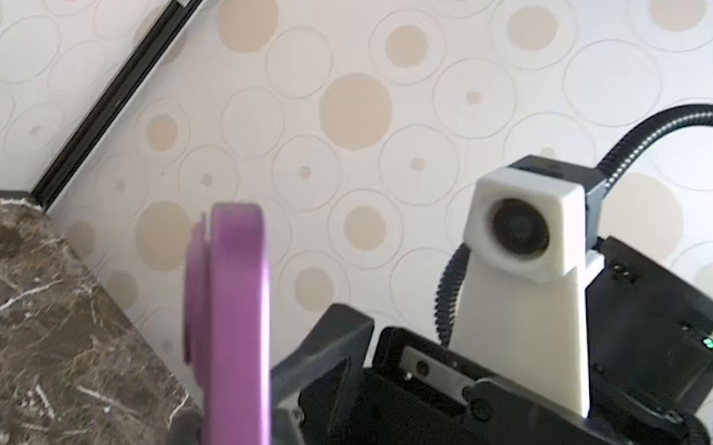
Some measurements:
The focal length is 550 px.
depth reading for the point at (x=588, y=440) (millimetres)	215
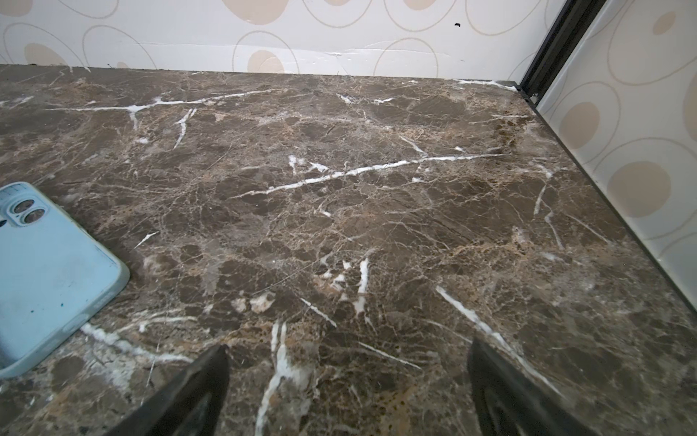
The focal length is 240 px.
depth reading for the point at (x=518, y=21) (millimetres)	340
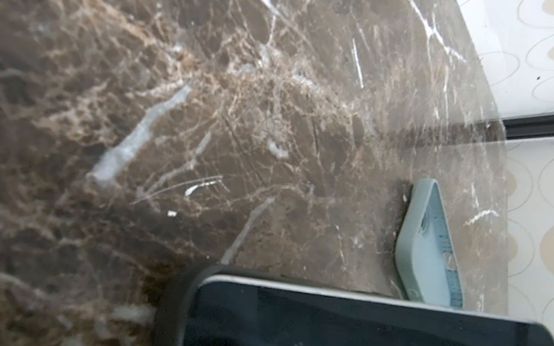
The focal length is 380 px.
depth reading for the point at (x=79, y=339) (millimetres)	82
